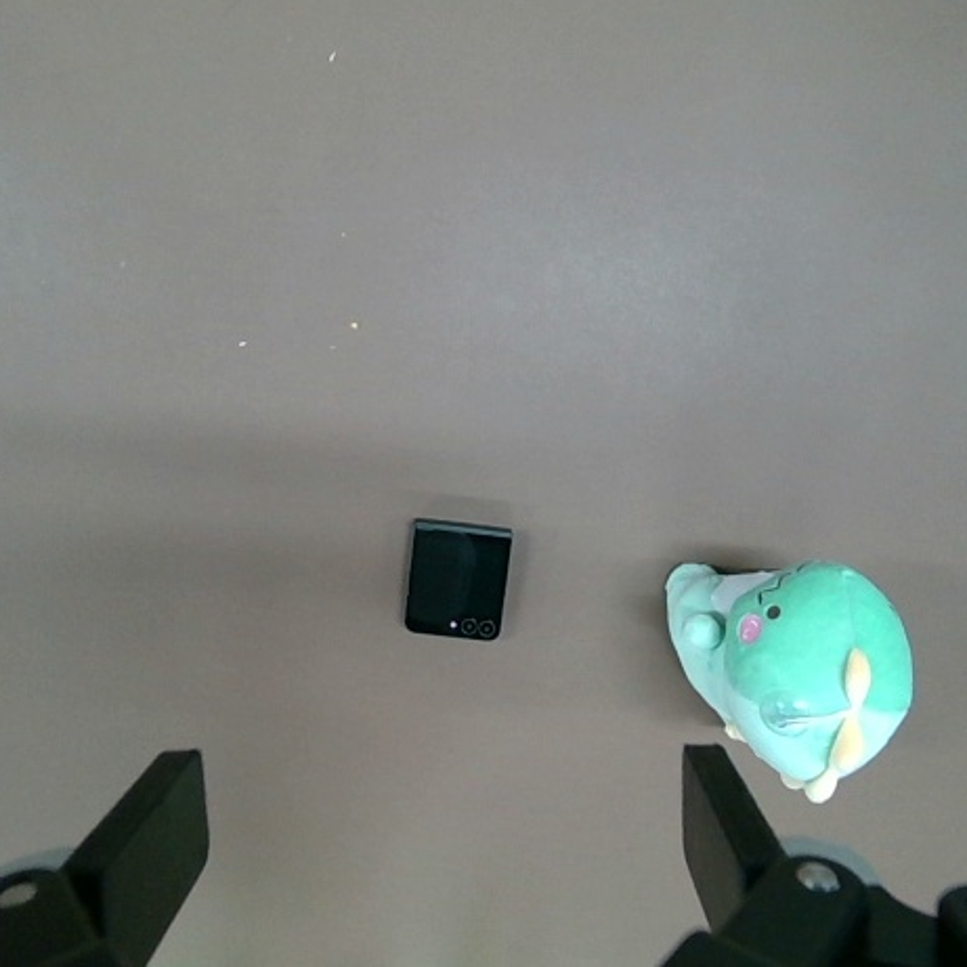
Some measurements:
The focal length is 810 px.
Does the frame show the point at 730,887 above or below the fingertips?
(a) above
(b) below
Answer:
b
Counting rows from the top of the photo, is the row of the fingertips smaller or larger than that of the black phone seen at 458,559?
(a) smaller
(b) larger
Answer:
b
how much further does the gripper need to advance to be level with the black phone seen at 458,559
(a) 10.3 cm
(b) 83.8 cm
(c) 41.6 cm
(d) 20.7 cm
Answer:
c
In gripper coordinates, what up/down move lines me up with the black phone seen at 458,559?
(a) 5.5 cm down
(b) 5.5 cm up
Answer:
a
